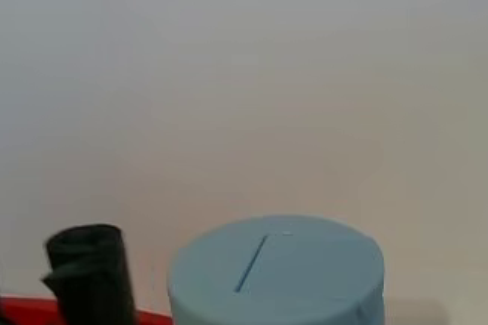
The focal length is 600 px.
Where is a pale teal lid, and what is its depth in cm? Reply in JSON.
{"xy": [277, 295], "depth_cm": 11.3}
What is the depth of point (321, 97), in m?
0.439
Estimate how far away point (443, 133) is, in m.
0.428
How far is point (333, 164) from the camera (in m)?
0.460
